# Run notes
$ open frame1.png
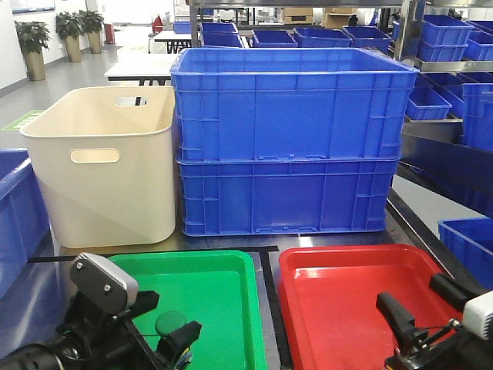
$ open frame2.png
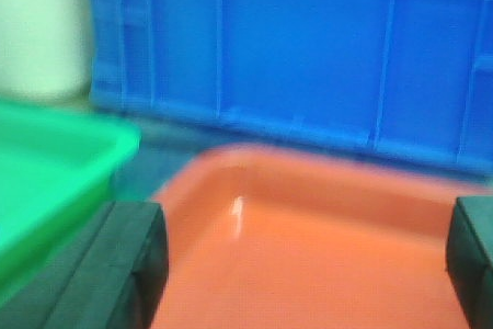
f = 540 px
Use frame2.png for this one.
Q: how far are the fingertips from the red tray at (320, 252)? 7.9 inches
